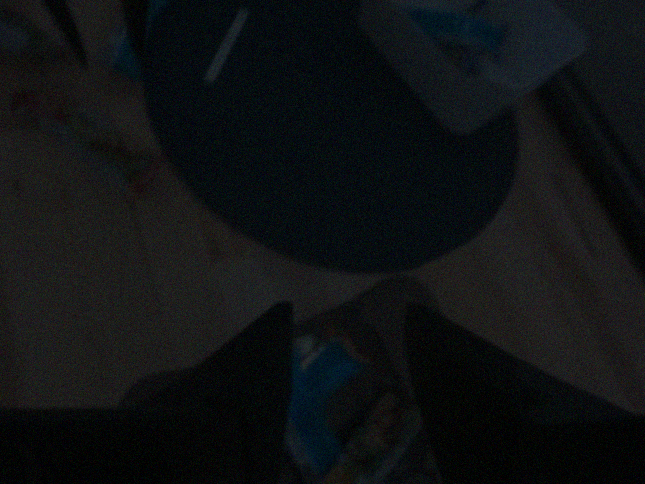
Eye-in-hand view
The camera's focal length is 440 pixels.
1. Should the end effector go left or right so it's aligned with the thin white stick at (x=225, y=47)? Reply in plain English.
The side of the gripper that the thin white stick at (x=225, y=47) is on is the left.
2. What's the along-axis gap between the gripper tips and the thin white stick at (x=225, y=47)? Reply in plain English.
Measured along the approach axis, the fingertips are short of the thin white stick at (x=225, y=47) by 14 in.
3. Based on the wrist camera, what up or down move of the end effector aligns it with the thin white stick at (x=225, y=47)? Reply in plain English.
In the wrist camera image, the vertical offset of the thin white stick at (x=225, y=47) from the gripper's pointing line is 3 in up.
